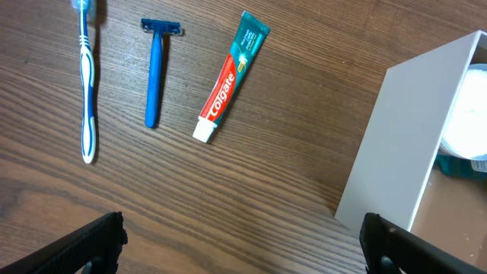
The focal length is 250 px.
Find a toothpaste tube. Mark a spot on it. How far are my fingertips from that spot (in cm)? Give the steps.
Where the fingertips would meet: at (241, 225), depth ≈ 9.5 cm
Toothpaste tube: at (253, 33), depth ≈ 26.2 cm
Ahead = object depth − fingertip depth = 26.2 − 9.5 = 16.7 cm
Right of the fingertips ≈ 1.1 cm
Down from the fingertips ≈ -14.5 cm
Straight-line distance = √(ahead² + right² + down²) = √(16.7² + 1.1² + (-14.5)²) = 22.1 cm
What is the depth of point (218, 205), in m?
0.272
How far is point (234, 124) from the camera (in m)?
0.272
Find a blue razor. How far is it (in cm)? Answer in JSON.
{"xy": [163, 27], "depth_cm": 25.6}
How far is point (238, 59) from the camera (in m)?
0.255
